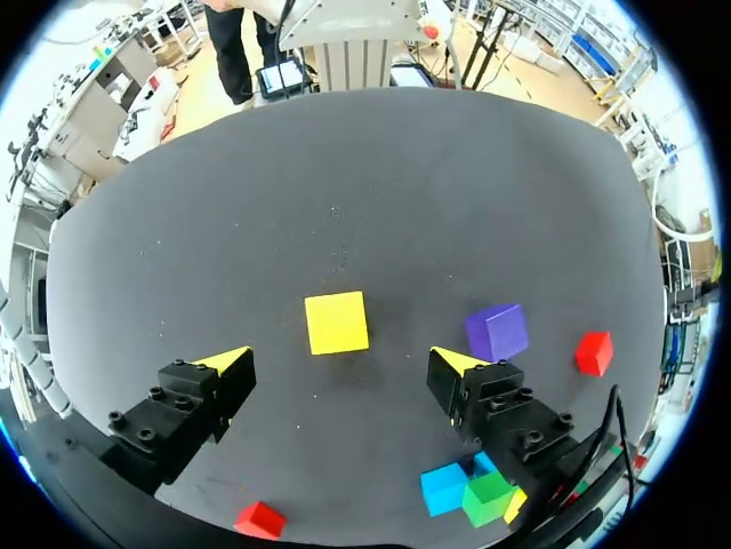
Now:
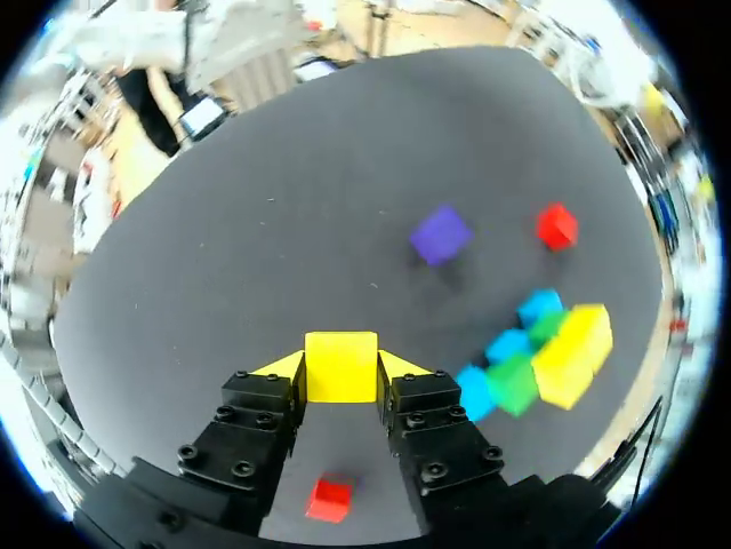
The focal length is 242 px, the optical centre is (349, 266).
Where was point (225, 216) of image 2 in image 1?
[263, 205]
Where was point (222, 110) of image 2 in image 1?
[304, 78]
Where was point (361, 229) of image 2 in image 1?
[414, 289]
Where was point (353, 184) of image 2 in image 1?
[425, 232]
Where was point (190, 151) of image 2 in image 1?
[252, 110]
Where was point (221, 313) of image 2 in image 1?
[218, 314]
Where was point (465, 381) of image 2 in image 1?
[445, 477]
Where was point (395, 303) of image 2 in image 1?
[415, 384]
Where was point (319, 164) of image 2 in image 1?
[395, 189]
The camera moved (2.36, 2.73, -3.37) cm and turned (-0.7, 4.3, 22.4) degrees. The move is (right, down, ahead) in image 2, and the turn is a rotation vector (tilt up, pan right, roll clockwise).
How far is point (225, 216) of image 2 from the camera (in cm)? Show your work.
Same point in image 1: (263, 205)
Lens distortion: too large to triangulate
Estimated depth ≈ 19.0 cm
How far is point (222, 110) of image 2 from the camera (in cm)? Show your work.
Same point in image 1: (304, 78)
Lens distortion: too large to triangulate
Estimated depth ≈ 68.3 cm
